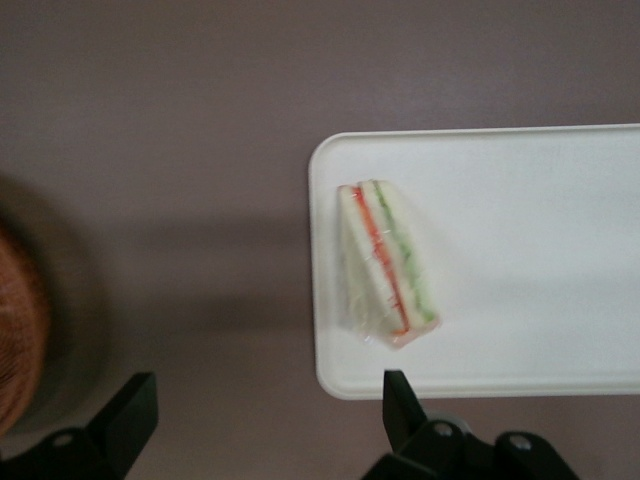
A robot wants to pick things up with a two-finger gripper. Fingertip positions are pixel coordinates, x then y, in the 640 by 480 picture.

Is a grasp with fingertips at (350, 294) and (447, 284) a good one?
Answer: Yes

